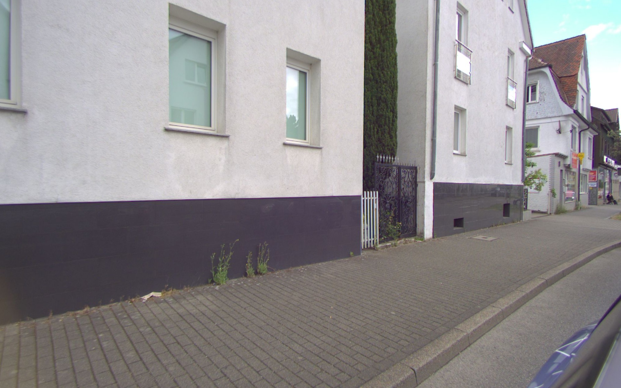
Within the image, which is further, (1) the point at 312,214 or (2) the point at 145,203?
(1) the point at 312,214

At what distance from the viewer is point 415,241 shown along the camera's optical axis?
26.4 ft

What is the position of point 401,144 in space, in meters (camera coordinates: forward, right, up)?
(8.99, 2.51, 1.33)

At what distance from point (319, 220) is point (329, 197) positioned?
0.46 meters

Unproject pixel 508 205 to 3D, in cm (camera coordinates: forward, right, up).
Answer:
(1338, 805, -45)

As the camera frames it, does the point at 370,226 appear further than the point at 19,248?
Yes

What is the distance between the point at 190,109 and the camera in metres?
4.44

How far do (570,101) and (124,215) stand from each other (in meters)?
25.1

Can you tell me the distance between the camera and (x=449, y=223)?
941 cm

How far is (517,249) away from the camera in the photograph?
7.48 m

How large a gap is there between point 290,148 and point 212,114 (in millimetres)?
1314

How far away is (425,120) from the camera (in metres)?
8.48

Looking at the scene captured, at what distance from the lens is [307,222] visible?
18.1 feet

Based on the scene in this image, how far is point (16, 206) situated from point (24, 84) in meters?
1.12

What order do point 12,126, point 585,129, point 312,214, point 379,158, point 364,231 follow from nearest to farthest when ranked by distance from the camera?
point 12,126, point 312,214, point 364,231, point 379,158, point 585,129

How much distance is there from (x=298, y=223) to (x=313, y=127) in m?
1.71

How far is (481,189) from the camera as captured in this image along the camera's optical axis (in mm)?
10929

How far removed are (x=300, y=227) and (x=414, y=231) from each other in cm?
428

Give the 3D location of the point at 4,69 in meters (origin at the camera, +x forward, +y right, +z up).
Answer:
(3.16, -3.04, 1.19)

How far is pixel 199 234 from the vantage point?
13.8 ft

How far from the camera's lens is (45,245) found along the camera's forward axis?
316 centimetres

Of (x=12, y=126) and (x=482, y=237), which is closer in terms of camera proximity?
(x=12, y=126)

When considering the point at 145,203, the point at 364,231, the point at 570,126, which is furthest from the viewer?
the point at 570,126
